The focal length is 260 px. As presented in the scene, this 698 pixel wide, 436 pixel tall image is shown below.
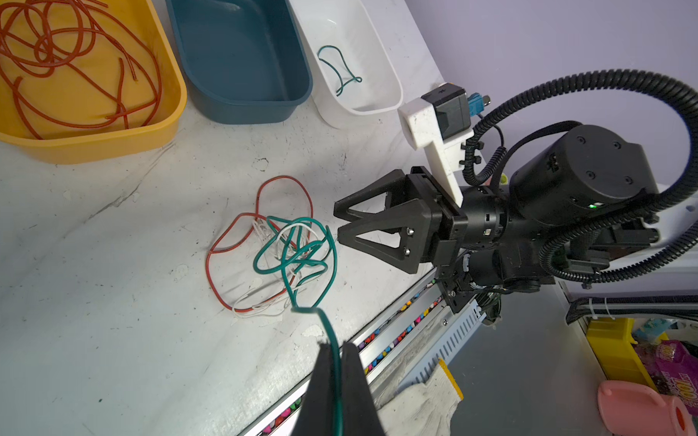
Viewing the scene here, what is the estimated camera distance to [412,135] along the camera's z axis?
0.646 ft

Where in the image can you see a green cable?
(328, 328)

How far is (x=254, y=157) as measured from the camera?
1.194 feet

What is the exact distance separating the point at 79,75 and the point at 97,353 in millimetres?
282

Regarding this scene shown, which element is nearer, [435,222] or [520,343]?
[435,222]

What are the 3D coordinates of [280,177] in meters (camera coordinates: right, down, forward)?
(-0.101, -0.056, 0.376)

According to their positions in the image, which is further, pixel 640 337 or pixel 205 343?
pixel 640 337

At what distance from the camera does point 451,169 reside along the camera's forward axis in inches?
8.25

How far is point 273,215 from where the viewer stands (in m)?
0.357

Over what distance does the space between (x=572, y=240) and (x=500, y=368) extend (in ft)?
1.195

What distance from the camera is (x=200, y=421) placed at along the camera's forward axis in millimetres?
266

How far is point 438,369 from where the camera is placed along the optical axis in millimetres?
423

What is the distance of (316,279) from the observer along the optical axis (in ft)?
1.201

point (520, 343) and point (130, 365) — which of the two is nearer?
point (130, 365)

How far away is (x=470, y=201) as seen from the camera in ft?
0.796

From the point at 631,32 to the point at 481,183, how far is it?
52.8 centimetres

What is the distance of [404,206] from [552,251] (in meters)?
0.147

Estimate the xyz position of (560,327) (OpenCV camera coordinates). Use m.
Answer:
(0.505, 0.243, 0.648)
